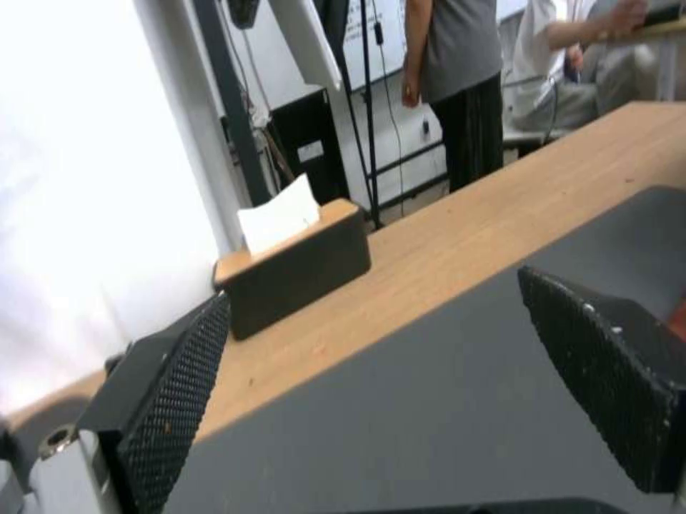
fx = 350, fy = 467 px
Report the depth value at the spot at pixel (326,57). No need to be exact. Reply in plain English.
Measured from the camera, the spot at pixel (326,57) is 1.07 m away.

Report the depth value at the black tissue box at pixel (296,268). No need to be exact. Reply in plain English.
Measured from the camera, the black tissue box at pixel (296,268) is 0.51 m away.

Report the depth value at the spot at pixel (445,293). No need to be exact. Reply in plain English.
Measured from the camera, the spot at pixel (445,293) is 0.46 m away.

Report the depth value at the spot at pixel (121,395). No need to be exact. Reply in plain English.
Measured from the camera, the spot at pixel (121,395) is 0.11 m away.

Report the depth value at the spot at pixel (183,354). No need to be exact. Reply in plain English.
Measured from the camera, the spot at pixel (183,354) is 0.12 m away.

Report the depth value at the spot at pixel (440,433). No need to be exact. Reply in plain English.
Measured from the camera, the spot at pixel (440,433) is 0.31 m away.

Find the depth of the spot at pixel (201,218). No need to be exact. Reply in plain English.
Relative to the camera, the spot at pixel (201,218) sits at a depth of 0.60 m.

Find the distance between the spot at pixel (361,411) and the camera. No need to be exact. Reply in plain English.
The depth of the spot at pixel (361,411) is 0.34 m.

